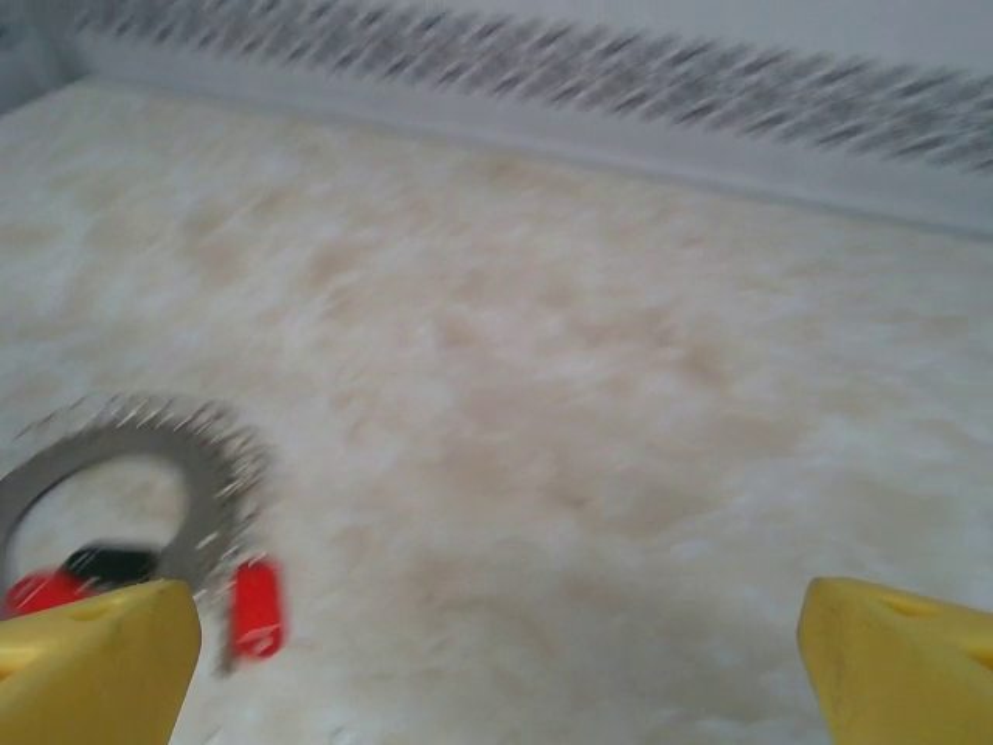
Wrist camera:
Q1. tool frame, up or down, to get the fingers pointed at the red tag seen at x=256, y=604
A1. down

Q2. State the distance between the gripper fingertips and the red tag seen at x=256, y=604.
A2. ~22.6 centimetres

